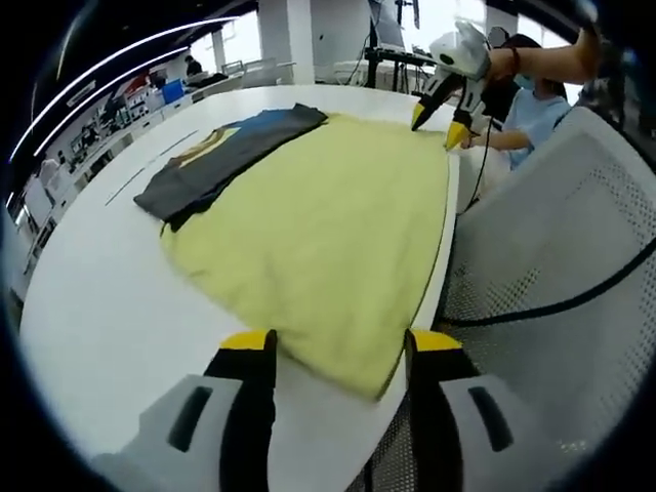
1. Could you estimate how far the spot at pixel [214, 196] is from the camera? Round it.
8 inches
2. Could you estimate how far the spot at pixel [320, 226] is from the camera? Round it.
7 inches
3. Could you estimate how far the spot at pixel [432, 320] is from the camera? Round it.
5 inches
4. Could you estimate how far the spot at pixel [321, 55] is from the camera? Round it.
140 inches
